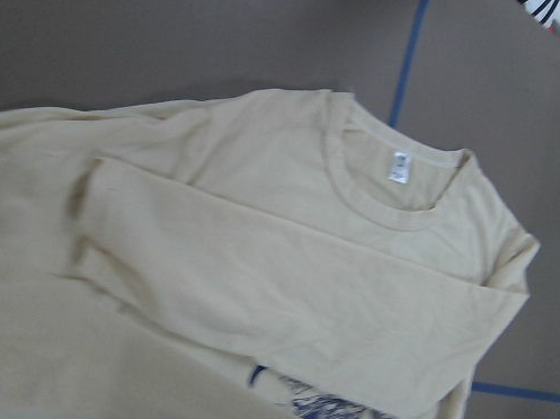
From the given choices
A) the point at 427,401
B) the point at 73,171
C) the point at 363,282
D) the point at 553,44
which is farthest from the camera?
the point at 553,44

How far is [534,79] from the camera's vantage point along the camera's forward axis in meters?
0.586

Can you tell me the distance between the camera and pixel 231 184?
37.6 cm

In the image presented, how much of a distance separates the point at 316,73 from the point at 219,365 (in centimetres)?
23.6

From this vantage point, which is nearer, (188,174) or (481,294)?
(188,174)

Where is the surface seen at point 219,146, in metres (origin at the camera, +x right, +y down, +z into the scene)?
(-0.042, -0.044, 0.368)

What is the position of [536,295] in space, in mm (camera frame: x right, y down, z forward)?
(299, 100, 600)

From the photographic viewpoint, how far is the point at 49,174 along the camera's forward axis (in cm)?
30.9

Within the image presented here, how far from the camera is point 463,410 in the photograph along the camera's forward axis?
1.740 feet

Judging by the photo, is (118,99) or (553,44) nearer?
(118,99)

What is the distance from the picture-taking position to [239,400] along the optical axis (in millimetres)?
200

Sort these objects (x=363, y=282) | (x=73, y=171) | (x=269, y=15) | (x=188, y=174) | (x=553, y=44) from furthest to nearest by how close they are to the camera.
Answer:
(x=553, y=44), (x=363, y=282), (x=269, y=15), (x=188, y=174), (x=73, y=171)

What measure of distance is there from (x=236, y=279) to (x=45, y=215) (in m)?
0.133

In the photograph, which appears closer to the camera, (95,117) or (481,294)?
(95,117)

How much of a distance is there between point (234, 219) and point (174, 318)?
0.081 m

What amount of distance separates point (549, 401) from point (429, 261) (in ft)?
0.944

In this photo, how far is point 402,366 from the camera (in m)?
0.470

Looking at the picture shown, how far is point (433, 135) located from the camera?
1.627ft

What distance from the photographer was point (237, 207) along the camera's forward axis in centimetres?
37.8

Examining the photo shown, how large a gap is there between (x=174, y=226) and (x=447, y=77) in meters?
0.312

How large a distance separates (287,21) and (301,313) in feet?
0.737

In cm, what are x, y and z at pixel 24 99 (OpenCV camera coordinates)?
(-14.6, -6.3, 30.5)

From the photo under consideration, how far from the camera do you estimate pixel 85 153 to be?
320mm
